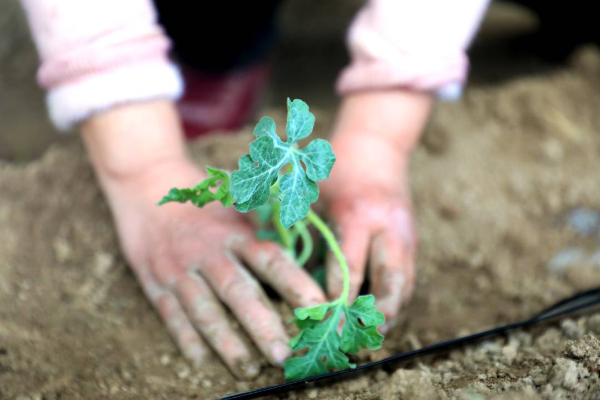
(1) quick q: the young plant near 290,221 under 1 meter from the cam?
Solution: yes
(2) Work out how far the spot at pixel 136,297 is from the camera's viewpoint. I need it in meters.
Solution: 0.565 meters
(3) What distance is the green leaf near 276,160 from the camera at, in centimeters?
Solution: 43.2 centimeters
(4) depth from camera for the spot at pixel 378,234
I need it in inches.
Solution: 21.7 inches
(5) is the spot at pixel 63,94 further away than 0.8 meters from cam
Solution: no
